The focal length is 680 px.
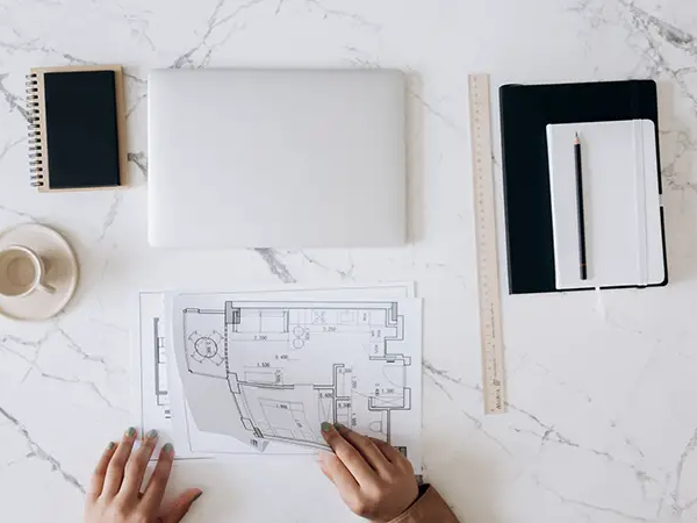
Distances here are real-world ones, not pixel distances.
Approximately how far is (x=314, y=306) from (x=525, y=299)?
30 cm

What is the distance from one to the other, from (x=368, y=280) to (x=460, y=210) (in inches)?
6.4

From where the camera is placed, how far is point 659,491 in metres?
0.99

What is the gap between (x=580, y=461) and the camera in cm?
98

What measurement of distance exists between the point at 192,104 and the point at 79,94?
0.52ft

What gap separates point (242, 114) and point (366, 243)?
24 cm

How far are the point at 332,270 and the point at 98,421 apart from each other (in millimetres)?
397

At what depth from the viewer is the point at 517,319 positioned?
3.20 feet

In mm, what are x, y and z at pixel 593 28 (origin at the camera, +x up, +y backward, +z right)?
(328, -971, 344)

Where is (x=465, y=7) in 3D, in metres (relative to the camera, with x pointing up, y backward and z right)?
(0.36, -0.96, 0.16)

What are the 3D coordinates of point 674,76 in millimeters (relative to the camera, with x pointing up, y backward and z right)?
(263, -983, 463)

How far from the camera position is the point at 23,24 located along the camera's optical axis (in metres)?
0.94

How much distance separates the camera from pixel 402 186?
93cm

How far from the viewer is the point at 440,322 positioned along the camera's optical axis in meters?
0.97

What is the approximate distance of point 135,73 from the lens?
94cm

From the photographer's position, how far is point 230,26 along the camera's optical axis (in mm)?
947

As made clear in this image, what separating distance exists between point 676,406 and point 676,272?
192 mm

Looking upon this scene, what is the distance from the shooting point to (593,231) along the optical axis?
3.09ft
